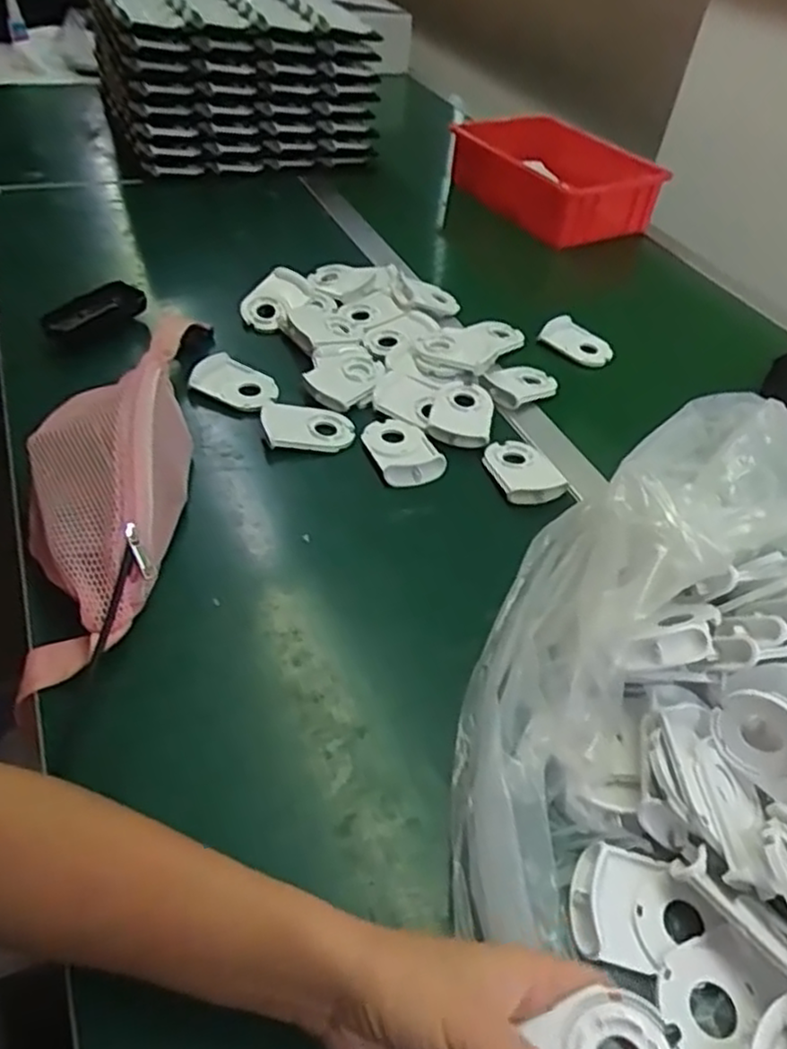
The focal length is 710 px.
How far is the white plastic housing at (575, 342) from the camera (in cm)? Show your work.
Opposite edges: (545, 323), (609, 362)
Actual size ≈ 8.7 cm
Apparent size = √((609 - 545)² + (362 - 323)²) = 75 px
Distance = focal length × actual size / apparent size = 710 × 8.7 / 75 = 82.4 cm
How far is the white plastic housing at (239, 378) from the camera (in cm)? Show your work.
Opposite edges: (198, 363), (275, 402)
Actual size ≈ 8.3 cm
Apparent size = √((275 - 198)² + (402 - 363)²) = 86 px
Distance = focal length × actual size / apparent size = 710 × 8.3 / 86 = 68.5 cm
